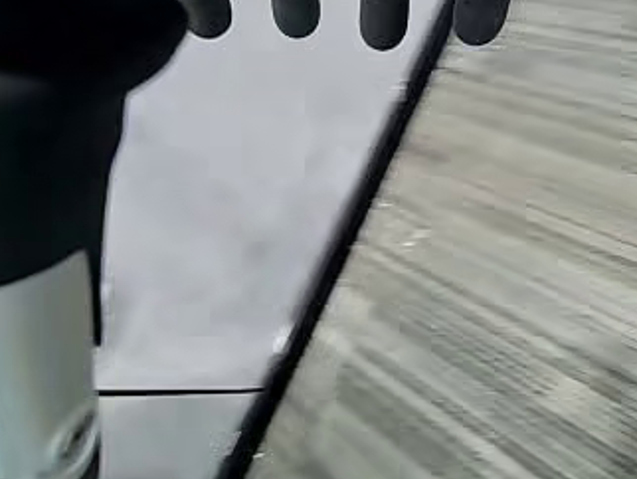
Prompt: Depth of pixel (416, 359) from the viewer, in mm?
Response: 832 mm

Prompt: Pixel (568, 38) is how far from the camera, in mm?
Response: 772 mm

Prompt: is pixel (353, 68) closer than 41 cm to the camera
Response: nope

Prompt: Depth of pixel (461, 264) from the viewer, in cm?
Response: 81.6 cm

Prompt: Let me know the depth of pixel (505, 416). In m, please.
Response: 0.746 m

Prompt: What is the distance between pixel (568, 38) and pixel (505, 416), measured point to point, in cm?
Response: 47.5 cm

